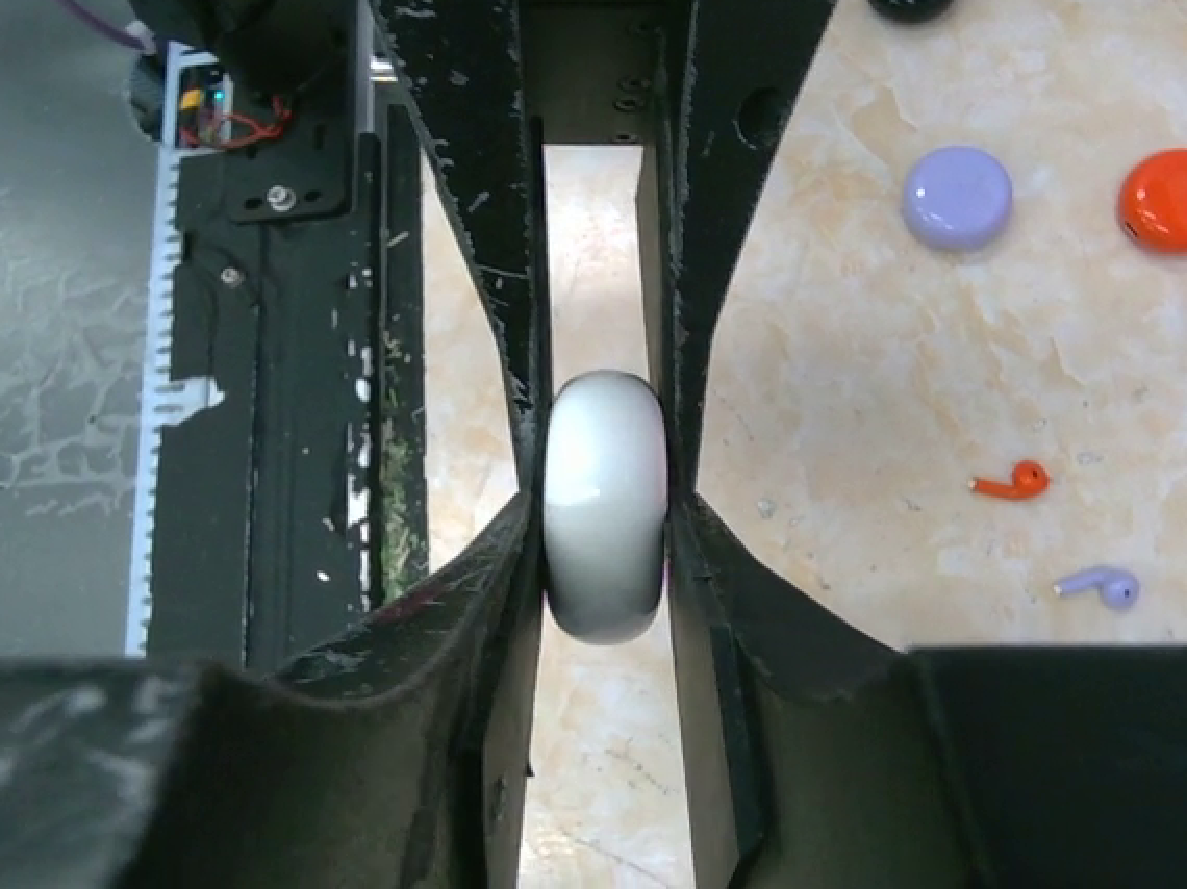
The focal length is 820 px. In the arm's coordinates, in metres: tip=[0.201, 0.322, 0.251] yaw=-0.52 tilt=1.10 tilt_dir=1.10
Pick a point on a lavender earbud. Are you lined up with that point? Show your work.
Lavender earbud: pixel (1117, 586)
Spot straight below the gripper: (612, 506)
Gap right in the picture ≈ 0.190 m
Gap up in the picture ≈ -0.016 m
Picture right, in the arm's axes = (cos(yaw), sin(yaw)) = (cos(-0.52), sin(-0.52)) = (0.868, -0.497)
Picture up, in the arm's axes = (-sin(yaw), cos(yaw)) = (0.497, 0.868)
Move = gap right × picture right + gap up × picture up = 0.190 × (0.868, -0.497) + (-0.016) × (0.497, 0.868) = (0.157, -0.108) m
Target = tip + move = (0.201, 0.322) + (0.157, -0.108) = (0.358, 0.214) m
Distance to move = √(0.157² + (-0.108)²) = 0.191 m
Lined up (within 0.02 m)? 0.191 ≥ 0.02, so no
